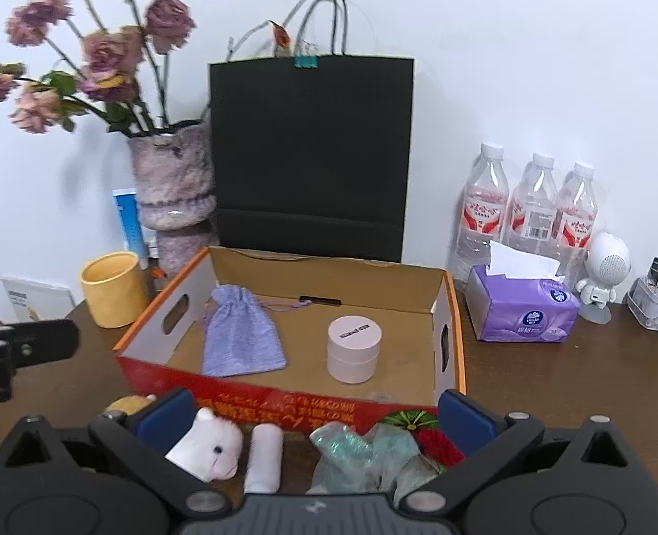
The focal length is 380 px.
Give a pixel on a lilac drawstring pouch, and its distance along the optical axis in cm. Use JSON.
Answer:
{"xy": [242, 338], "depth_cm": 42.8}

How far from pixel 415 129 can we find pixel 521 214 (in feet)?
0.63

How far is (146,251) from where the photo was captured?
2.027 feet

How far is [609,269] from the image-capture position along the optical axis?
449 mm

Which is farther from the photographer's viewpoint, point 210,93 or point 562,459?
point 210,93

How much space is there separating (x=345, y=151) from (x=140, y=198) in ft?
1.03

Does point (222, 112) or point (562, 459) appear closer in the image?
point (562, 459)

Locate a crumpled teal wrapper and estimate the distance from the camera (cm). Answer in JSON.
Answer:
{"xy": [357, 454], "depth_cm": 26.4}

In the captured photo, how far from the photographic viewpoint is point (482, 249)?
498mm

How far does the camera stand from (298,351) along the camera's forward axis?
0.43 meters

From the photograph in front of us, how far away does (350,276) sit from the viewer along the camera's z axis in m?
0.49

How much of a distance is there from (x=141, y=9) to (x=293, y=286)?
0.54 m

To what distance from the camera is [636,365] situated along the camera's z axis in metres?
0.39

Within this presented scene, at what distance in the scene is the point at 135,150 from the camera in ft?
1.54

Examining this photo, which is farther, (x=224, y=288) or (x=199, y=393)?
(x=224, y=288)

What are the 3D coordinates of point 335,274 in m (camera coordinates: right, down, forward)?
(0.008, 0.009, 0.492)

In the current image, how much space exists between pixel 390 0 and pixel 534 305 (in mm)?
447

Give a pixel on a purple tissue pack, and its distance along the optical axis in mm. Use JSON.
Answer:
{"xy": [521, 310], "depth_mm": 416}

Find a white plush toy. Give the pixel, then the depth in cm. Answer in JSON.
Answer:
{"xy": [211, 449], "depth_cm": 26.3}

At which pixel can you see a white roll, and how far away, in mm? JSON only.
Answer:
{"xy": [264, 459], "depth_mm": 276}

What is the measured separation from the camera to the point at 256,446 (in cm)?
28.7

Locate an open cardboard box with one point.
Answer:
(448,338)

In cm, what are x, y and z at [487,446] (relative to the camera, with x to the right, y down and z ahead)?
(3.5, 3.8, 7.0)
